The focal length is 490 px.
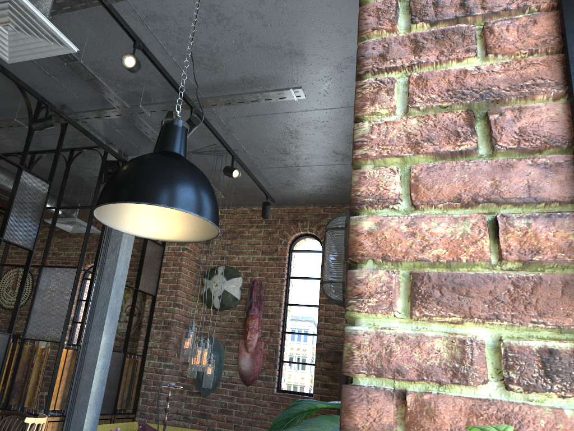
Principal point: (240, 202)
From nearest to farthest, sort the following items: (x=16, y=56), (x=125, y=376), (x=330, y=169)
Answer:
(x=16, y=56) < (x=330, y=169) < (x=125, y=376)

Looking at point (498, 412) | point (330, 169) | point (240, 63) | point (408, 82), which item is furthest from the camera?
point (330, 169)

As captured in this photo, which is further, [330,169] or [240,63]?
[330,169]

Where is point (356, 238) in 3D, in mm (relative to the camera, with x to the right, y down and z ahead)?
(142, 43, 599)

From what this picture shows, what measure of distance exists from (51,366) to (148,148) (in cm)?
337

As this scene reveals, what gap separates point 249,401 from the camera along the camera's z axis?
17.3 feet

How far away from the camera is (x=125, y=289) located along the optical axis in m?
6.26

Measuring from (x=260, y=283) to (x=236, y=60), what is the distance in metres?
2.97

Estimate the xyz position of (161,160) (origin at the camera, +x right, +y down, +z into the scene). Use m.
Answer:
(-0.31, -0.17, 1.93)

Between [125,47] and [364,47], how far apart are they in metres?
2.95

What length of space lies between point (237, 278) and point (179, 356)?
3.60 ft

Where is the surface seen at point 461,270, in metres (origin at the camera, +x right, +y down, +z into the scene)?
(0.25, 0.08, 0.55)

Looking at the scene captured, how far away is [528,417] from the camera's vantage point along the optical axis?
0.47m

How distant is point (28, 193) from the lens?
400 cm

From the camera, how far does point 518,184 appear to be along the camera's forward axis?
21.7 inches

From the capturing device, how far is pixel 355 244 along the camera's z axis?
1.96ft

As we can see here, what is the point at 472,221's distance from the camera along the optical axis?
554mm

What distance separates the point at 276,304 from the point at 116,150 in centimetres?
242

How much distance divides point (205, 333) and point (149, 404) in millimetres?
959

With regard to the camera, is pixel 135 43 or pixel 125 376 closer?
pixel 135 43

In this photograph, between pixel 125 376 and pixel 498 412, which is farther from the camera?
pixel 125 376

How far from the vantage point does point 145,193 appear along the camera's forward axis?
5.98 ft

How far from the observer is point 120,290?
472 cm
